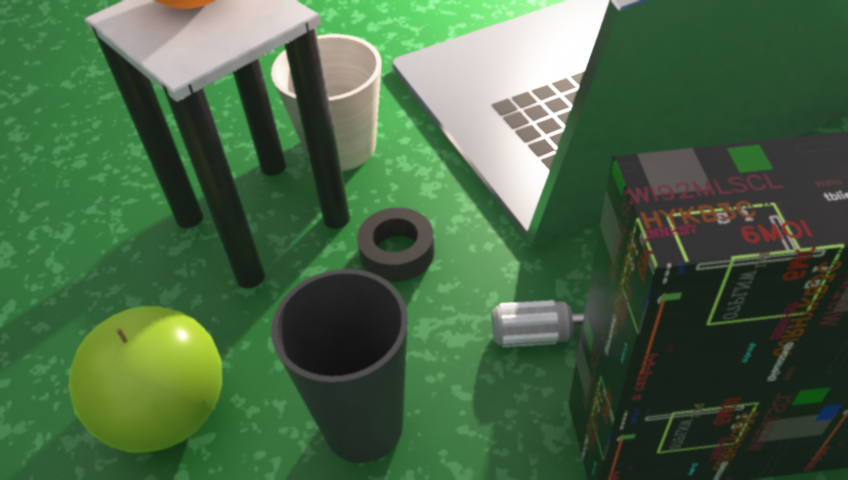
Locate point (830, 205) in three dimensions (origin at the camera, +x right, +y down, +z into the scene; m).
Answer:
(0.152, -0.013, 0.288)

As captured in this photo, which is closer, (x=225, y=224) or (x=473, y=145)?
(x=225, y=224)

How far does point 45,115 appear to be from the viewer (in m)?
0.68

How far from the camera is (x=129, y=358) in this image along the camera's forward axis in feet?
1.35

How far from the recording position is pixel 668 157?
0.31 meters

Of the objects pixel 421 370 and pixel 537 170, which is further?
pixel 537 170

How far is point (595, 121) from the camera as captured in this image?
42.6cm

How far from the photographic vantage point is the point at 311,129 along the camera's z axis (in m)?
0.50

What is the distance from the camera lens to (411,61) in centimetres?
68.2

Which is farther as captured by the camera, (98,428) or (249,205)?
(249,205)

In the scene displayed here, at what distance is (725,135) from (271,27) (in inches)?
12.41

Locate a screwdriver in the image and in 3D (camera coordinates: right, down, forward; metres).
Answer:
[533,323], at (0.068, 0.052, 0.476)

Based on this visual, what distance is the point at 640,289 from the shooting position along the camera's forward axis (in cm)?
29.4

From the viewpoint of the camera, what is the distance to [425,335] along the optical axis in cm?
50.3

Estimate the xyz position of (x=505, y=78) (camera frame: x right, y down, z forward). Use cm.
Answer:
(7.0, -13.8, 65.9)

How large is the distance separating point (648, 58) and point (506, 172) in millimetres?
200

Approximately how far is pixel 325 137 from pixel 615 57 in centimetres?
20.4

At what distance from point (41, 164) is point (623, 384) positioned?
0.52 metres
